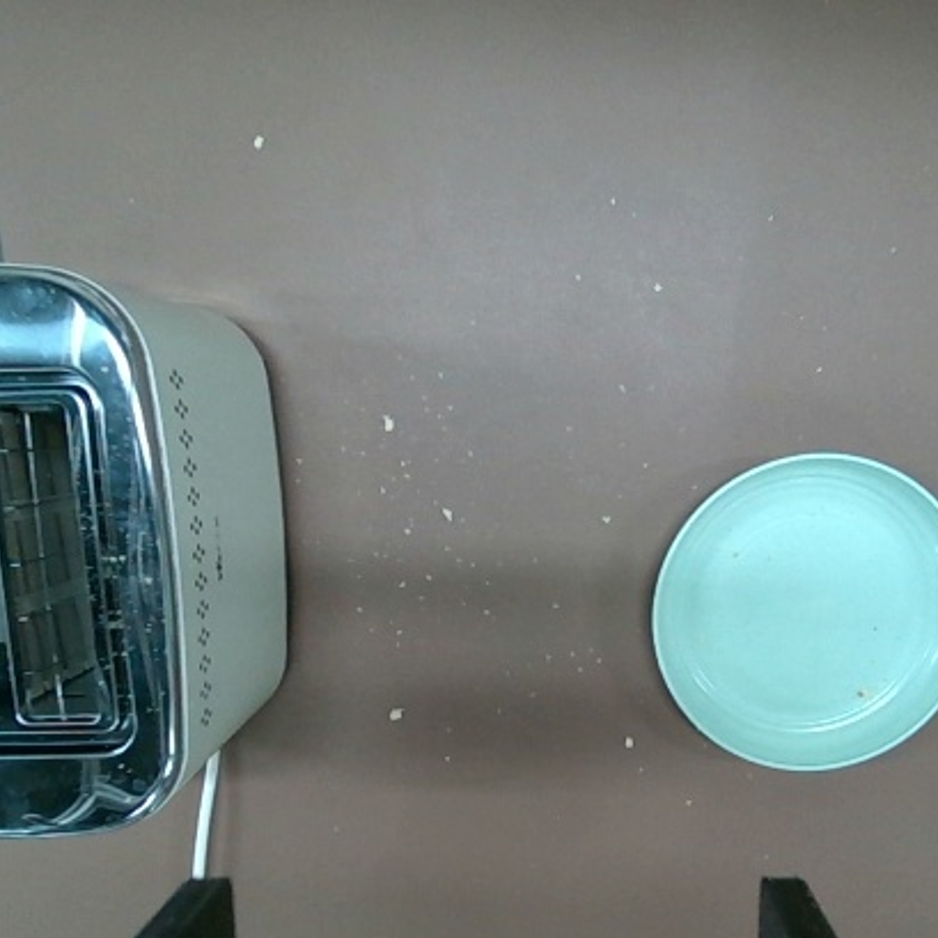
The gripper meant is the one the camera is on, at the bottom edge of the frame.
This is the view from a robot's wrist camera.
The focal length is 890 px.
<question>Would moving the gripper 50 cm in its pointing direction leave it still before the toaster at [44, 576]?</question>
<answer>No</answer>
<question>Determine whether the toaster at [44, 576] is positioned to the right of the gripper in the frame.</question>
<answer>No</answer>
